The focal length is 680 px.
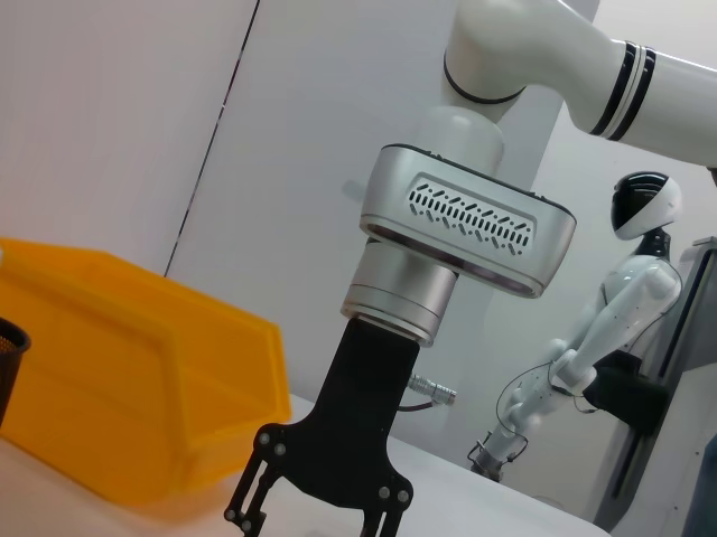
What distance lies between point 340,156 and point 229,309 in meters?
0.373

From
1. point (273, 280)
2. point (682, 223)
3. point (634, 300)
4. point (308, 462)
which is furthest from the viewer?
point (682, 223)

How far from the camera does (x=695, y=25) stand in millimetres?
2183

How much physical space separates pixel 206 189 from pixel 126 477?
1.729ft

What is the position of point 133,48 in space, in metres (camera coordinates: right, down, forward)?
(-0.211, -0.216, 0.667)

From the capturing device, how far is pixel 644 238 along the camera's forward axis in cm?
201.8

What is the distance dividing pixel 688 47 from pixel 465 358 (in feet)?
6.038

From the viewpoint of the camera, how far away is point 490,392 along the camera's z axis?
2.322 meters

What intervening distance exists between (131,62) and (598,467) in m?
1.947

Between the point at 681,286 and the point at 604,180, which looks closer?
the point at 681,286

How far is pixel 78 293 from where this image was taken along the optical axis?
42.7cm

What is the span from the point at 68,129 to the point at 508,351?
191.0cm

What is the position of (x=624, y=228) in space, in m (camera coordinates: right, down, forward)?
(0.794, -0.124, 2.001)

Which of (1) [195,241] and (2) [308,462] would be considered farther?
(1) [195,241]

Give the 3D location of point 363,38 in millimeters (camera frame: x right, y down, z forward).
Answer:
(15, -290, 852)

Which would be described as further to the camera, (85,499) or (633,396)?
(633,396)

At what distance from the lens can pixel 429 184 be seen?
14.64 inches

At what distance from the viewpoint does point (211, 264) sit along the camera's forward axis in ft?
2.910

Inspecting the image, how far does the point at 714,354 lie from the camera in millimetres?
1840

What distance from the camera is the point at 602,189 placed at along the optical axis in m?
2.258

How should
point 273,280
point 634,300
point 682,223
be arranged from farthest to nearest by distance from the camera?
point 682,223 → point 634,300 → point 273,280

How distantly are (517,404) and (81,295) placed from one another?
1.703m

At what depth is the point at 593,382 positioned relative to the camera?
1925 mm
